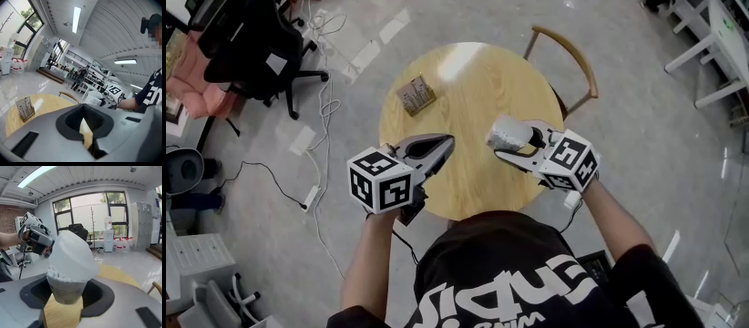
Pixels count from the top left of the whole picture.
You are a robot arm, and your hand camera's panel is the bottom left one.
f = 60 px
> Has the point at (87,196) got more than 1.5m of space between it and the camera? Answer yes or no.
yes
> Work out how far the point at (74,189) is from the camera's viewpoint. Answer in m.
It's roughly 1.907m from the lens.
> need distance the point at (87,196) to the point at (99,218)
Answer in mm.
They're about 1206mm apart.
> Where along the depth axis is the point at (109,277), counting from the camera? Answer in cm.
It's about 37.6cm away.
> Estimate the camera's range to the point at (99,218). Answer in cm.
261.1cm or so.
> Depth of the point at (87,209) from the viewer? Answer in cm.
The camera is 252.3cm from the point at (87,209).
